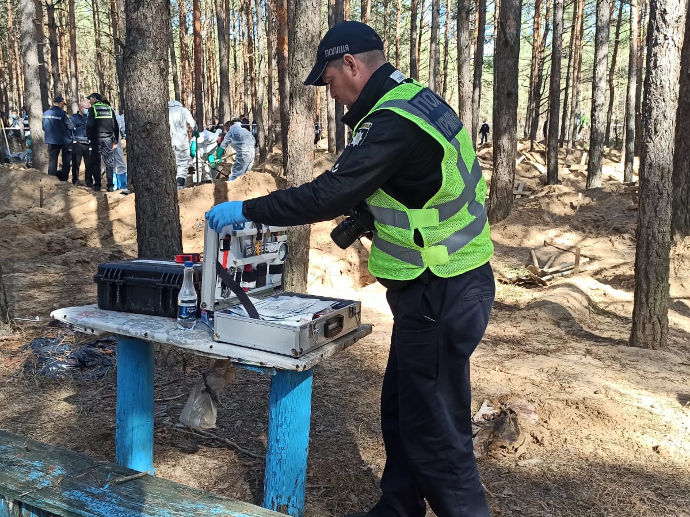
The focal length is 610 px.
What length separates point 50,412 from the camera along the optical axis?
12.5ft

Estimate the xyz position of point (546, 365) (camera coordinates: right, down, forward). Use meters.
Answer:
(1.64, 0.87, 5.11)

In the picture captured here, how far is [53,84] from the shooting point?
22011 millimetres

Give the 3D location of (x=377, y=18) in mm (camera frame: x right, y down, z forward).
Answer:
(1811, -13470, 34519)

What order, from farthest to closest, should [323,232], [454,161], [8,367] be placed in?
1. [323,232]
2. [8,367]
3. [454,161]

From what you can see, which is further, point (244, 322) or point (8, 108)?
point (8, 108)

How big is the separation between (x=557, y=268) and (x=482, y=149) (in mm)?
15166

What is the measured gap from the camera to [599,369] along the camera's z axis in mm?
5040

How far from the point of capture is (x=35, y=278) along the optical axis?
7135mm

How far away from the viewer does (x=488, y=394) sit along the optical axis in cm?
431

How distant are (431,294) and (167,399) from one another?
2.47 m

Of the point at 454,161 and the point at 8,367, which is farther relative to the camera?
the point at 8,367

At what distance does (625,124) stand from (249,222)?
20.8m

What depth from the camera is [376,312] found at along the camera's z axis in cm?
676

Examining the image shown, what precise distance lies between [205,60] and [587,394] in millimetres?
28611

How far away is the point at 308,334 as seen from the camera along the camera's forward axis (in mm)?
2314

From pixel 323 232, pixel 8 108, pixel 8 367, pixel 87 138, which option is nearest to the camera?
pixel 8 367

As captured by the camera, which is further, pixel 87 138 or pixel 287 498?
pixel 87 138

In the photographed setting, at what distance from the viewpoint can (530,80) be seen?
25.4 metres

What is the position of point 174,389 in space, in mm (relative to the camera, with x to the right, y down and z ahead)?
(-1203, 926, 4263)

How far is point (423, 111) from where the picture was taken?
221 centimetres

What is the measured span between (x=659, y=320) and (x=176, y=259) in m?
4.63

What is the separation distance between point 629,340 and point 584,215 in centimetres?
679
